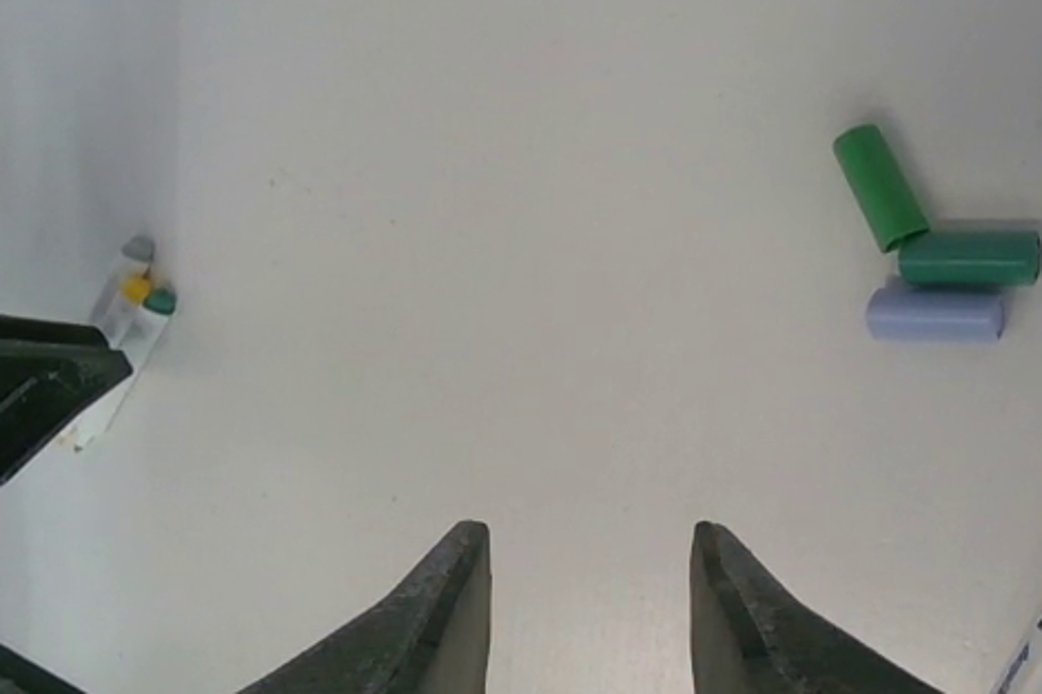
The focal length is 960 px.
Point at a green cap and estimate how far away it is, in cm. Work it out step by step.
Position in the image: (879, 185)
Endpoints: (851, 129), (907, 240)
Span in the image = √((907 - 851)² + (240 - 129)²) = 124 px
Physical span ≈ 3.0 cm
Depth = focal length · physical span / span in the image = 960 · 3.0 / 124 = 23.2 cm
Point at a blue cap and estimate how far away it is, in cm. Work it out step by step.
Position in the image: (910, 313)
Endpoints: (867, 310), (1003, 310)
Span in the image = 1003 - 867 = 136 px
Physical span ≈ 3.0 cm
Depth = focal length · physical span / span in the image = 960 · 3.0 / 136 = 21.2 cm
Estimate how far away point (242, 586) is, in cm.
40.8
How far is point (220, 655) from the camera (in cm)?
42.4
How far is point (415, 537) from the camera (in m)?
0.34
